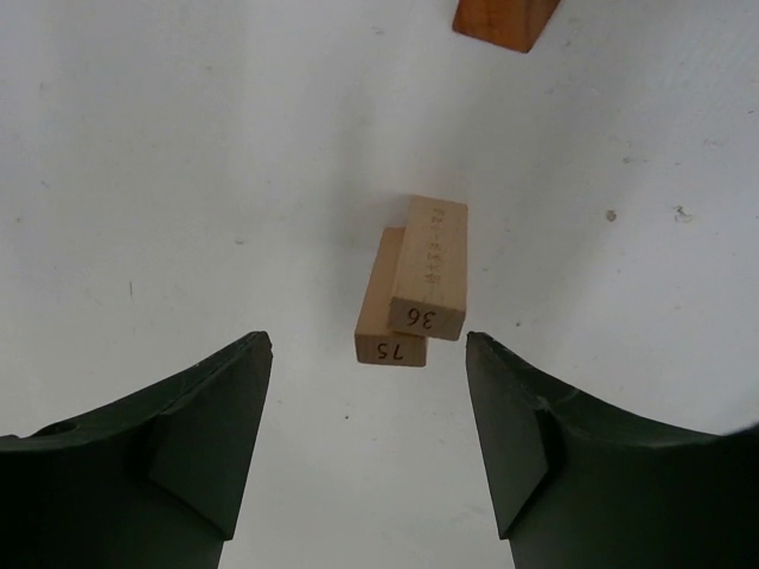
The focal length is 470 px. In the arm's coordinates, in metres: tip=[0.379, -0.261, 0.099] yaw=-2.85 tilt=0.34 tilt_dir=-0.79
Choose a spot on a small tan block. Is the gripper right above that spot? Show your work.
Small tan block: at (428, 305)
Where the gripper would land: (375, 307)
Error right in the picture ~ 0.020 m
Error up in the picture ~ 0.011 m
Picture right, in the arm's axes = (cos(yaw), sin(yaw)) = (cos(-2.85), sin(-2.85)) = (-0.958, -0.287)
Picture up, in the arm's axes = (-sin(yaw), cos(yaw)) = (0.287, -0.958)
Move = error right * picture right + error up * picture up = 0.020 * (-0.958, -0.287) + 0.011 * (0.287, -0.958) = (-0.016, -0.016) m
Target = tip + move = (0.379, -0.261) + (-0.016, -0.016) = (0.363, -0.277) m
Distance to move = sqrt((-0.016)**2 + (-0.016)**2) = 0.023 m
Lined up (within 0.02 m)? 0.023 >= 0.02, so no
